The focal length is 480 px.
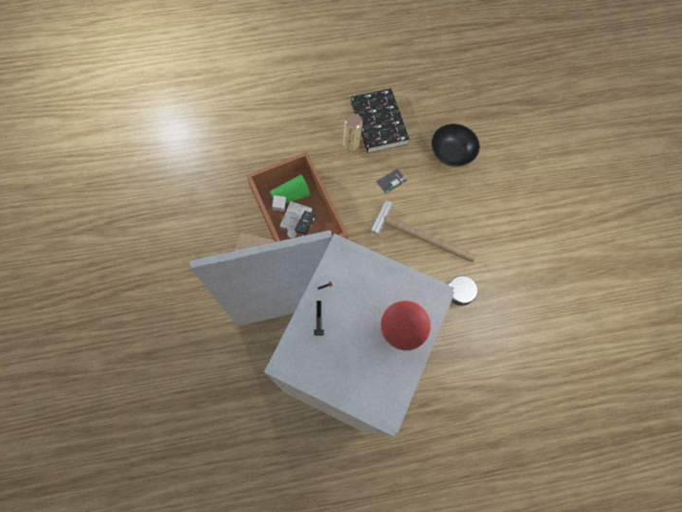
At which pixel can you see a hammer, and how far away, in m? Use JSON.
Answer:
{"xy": [416, 233], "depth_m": 1.474}

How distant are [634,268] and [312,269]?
1052mm

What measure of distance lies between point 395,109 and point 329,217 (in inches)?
17.25

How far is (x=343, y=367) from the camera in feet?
2.69

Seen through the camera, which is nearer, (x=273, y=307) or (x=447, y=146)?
(x=273, y=307)

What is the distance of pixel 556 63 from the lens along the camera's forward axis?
1.74 metres

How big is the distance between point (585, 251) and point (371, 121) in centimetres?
78.2

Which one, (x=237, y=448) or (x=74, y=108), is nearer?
(x=237, y=448)

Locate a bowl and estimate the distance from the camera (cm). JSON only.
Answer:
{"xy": [455, 144], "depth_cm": 160.6}

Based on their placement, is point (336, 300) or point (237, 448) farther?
point (237, 448)

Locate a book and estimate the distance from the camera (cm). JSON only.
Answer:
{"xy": [380, 121], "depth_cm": 159.5}

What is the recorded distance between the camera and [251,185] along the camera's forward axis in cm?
144.4

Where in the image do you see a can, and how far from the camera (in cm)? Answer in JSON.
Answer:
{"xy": [352, 132], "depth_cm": 148.1}

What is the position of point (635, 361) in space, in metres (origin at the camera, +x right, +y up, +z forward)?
(0.839, -0.301, 1.402)

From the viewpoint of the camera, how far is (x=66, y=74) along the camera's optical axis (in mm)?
1632

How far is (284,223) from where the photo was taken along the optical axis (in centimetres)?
144.7

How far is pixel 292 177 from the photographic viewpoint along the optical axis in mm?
1540

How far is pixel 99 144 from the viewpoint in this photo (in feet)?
5.08

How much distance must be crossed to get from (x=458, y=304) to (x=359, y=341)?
663 mm

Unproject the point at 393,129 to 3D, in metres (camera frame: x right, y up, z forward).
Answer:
(0.170, 0.410, 1.586)

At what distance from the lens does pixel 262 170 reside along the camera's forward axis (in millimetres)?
1462
